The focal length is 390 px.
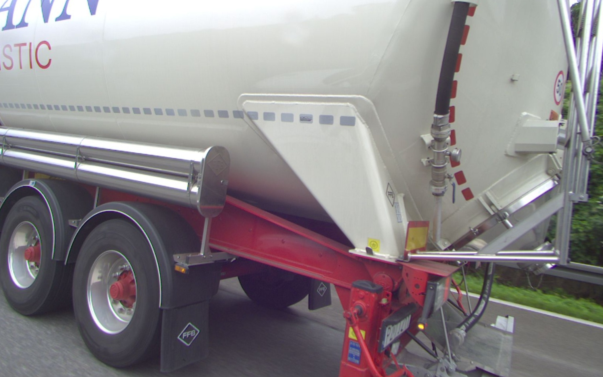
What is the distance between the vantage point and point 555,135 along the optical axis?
1.91 meters

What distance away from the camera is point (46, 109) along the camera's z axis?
371cm

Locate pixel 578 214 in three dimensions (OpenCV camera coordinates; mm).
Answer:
(1432, 128, 2095)

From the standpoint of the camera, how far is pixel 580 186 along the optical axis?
202 centimetres

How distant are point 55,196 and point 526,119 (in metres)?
3.82

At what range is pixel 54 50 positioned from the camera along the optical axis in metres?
3.38

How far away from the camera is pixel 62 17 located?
3.34 meters

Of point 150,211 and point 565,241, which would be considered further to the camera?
point 150,211

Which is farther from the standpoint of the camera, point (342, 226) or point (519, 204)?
point (342, 226)

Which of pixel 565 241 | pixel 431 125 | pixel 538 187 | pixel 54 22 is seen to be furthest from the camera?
pixel 54 22

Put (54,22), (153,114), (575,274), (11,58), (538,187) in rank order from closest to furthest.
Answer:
(538,187) → (575,274) → (153,114) → (54,22) → (11,58)

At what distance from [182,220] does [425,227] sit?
6.67 feet

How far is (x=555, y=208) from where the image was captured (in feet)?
6.53

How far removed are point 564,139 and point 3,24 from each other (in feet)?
16.2

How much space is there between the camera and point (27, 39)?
3.61 meters

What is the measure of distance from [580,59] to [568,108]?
0.68ft

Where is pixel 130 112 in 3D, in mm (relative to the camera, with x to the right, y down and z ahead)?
(-1376, -583, 3079)

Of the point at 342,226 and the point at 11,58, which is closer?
the point at 342,226

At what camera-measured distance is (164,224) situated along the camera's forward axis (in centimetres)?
333

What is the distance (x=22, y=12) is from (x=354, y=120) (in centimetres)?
367

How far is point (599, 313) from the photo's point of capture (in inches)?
271

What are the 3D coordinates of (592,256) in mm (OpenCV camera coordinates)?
(1529, 346, 2129)

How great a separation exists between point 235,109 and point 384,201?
3.46ft
